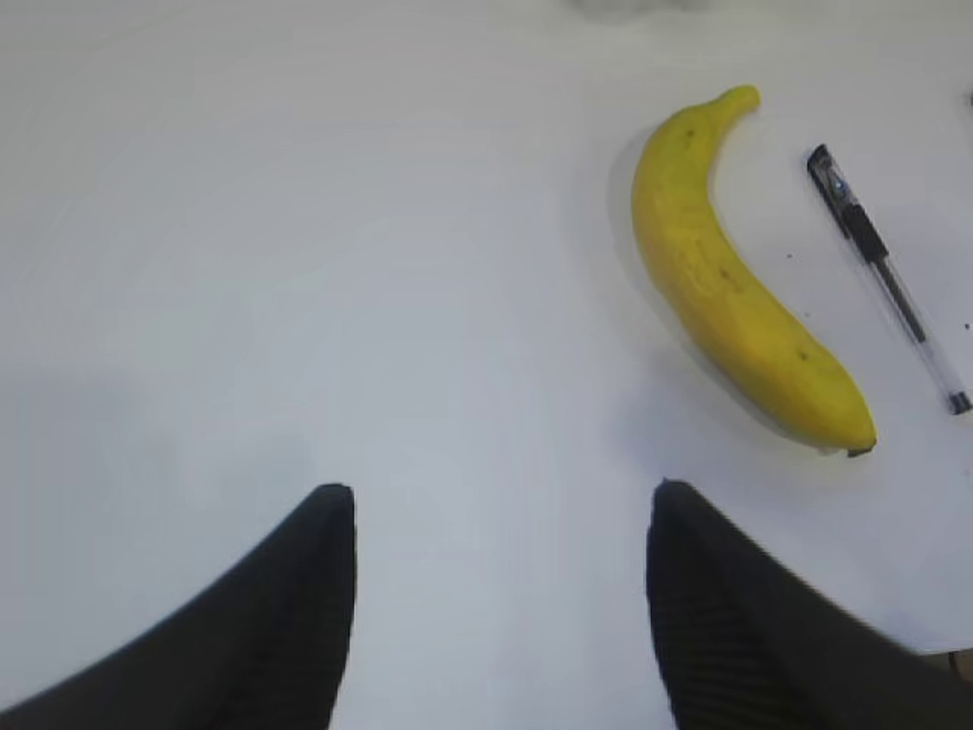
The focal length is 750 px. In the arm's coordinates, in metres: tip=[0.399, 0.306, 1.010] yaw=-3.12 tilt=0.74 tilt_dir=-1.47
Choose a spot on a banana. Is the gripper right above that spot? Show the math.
Banana: pixel (744, 288)
Going straight down, the gripper lands at: (531, 598)
Error right in the image ≈ 0.100 m
Error up in the image ≈ 0.133 m
Image right, in the arm's axes = (cos(yaw), sin(yaw)) = (cos(-3.12), sin(-3.12)) = (-1.000, -0.022)
Image up, in the arm's axes = (-sin(yaw), cos(yaw)) = (0.022, -1.000)
Move = error right * image right + error up * image up = 0.100 * (-1.000, -0.022) + 0.133 * (0.022, -1.000) = (-0.097, -0.135) m
New position = tip + move = (0.399, 0.306) + (-0.097, -0.135) = (0.302, 0.171) m
Distance to move = sqrt((-0.097)^2 + (-0.135)^2) = 0.166 m
Lined up (within 0.02 m)? 0.166 >= 0.02, so no
